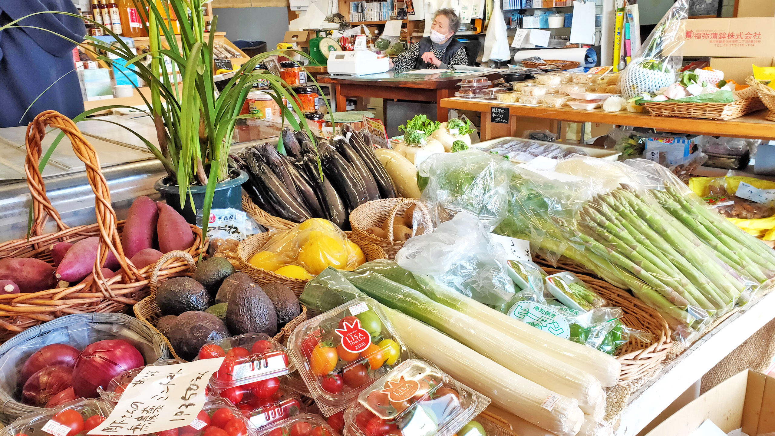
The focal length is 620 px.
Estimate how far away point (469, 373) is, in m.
0.96
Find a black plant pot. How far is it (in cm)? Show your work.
Location: (198, 192)
Edge pixels: (163, 199), (241, 191)
Apparent size = sqrt((241 - 163)^2 + (199 - 191)^2) = 78 px
Actual size ≈ 17.6 cm
Distance from the camera = focal length * actual size / apparent size = 620 * 17.6 / 78 = 139.9 cm
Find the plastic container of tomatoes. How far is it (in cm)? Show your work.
Location: (346, 351)
Edge pixels: (305, 382), (387, 320)
Apparent size = sqrt((387 - 305)^2 + (382 - 320)^2) = 103 px
Actual size ≈ 15.6 cm
Distance from the camera = focal length * actual size / apparent size = 620 * 15.6 / 103 = 93.9 cm
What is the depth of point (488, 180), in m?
1.44
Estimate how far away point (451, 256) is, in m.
1.17
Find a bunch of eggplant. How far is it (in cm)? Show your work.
Location: (306, 179)
Edge pixels: (230, 165), (391, 181)
Apparent size = sqrt((391 - 230)^2 + (181 - 165)^2) = 162 px
Actual size ≈ 42.6 cm
Distance from the camera = focal length * actual size / apparent size = 620 * 42.6 / 162 = 163.0 cm
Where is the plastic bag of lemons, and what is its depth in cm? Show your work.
Location: (309, 250)
Edge pixels: (250, 258), (357, 246)
Apparent size = sqrt((357 - 250)^2 + (258 - 246)^2) = 108 px
Actual size ≈ 22.2 cm
Distance from the camera = focal length * actual size / apparent size = 620 * 22.2 / 108 = 127.4 cm
